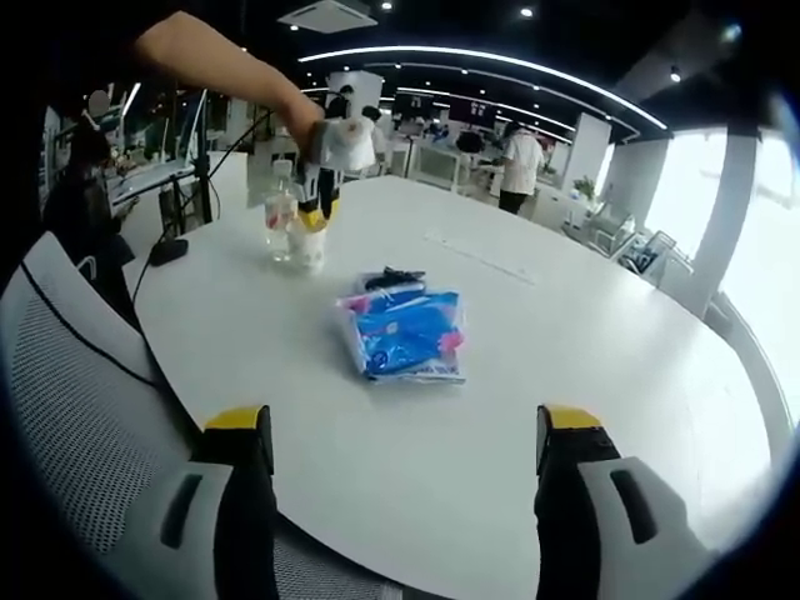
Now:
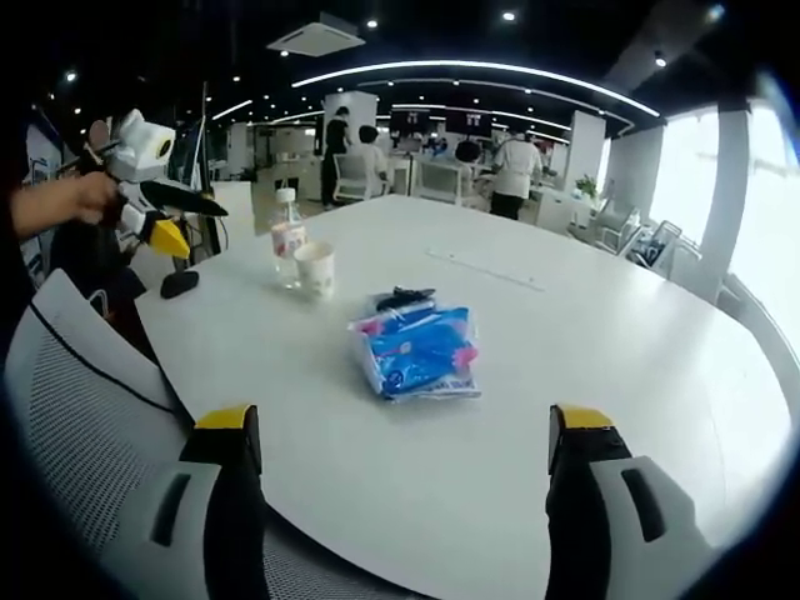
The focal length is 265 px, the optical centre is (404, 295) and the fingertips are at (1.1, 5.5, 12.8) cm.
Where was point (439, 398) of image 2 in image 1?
[423, 381]
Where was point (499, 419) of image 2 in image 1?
[483, 408]
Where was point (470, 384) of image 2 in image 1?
[455, 370]
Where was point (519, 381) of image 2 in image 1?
[504, 372]
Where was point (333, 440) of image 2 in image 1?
[315, 419]
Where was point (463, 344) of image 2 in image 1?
[450, 329]
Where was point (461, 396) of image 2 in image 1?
[446, 382]
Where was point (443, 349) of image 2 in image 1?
[430, 333]
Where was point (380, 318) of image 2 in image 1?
[368, 296]
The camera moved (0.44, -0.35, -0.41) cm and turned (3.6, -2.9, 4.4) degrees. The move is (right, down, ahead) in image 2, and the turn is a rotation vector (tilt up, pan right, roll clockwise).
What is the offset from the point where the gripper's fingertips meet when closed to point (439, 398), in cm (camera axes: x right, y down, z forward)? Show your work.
Same point in image 1: (423, 381)
Lens distortion: small
Without the rotation = (423, 381) rotated by (-3.6, 2.9, -4.4) degrees = (445, 398)
Shift in x = 445 − 439 = 6 px, too small to triangulate
Depth ≈ 26.0 cm
Right of the camera ≈ 3.7 cm
Down from the camera ≈ 10.8 cm
From the fingertips = (right, down, depth) − fingertips = (3.7, 10.8, 26.0) − (1.1, 5.5, 12.8) = (2.6, 5.3, 13.2) cm
Between the fingers? no
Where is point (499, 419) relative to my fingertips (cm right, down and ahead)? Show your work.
Same point in image 1: (483, 408)
Lens distortion: too large to triangulate
Depth ≈ 25.8 cm
Right of the camera ≈ 10.6 cm
Down from the camera ≈ 13.9 cm
From the fingertips = (right, down, depth) − fingertips = (10.6, 13.9, 25.8) − (1.1, 5.5, 12.8) = (9.5, 8.4, 13.0) cm
Between the fingers? no
